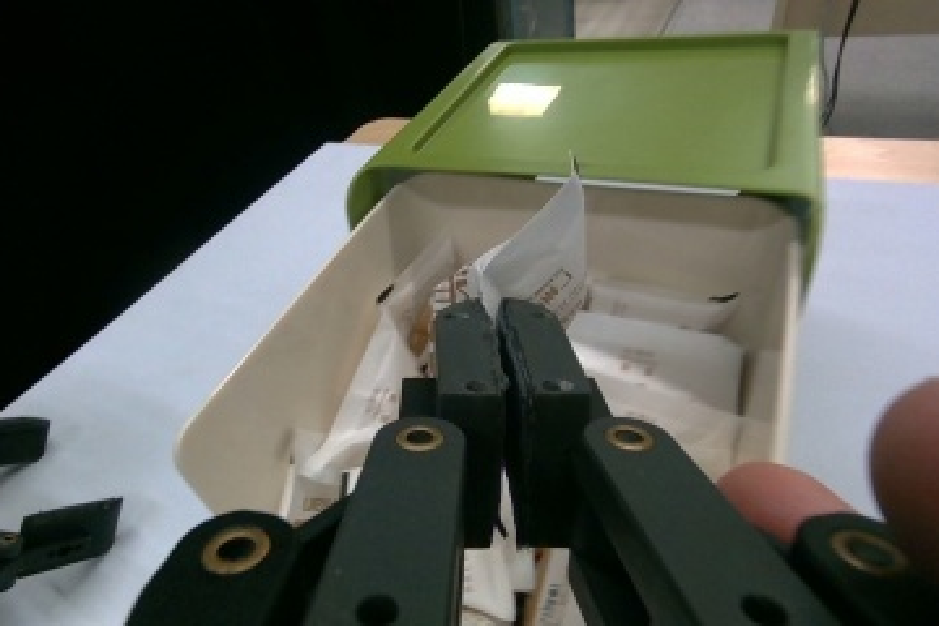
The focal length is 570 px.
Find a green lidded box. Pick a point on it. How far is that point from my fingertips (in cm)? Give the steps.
Where the fingertips would meet: pixel (489, 345), depth ~ 11.2 cm
Green lidded box: pixel (622, 105), depth ~ 20.6 cm
Ahead = object depth - fingertip depth = 20.6 - 11.2 = 9.4 cm
Right of the fingertips ~ 5.6 cm
Down from the fingertips ~ -8.2 cm
Total distance = sqrt(ahead**2 + right**2 + down**2) = sqrt(9.4**2 + 5.6**2 + (-8.2)**2) = 13.7 cm
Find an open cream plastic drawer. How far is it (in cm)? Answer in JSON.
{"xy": [272, 379], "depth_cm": 17.0}
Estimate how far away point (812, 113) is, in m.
0.173
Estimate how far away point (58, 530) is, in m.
0.228
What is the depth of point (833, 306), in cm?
27.9
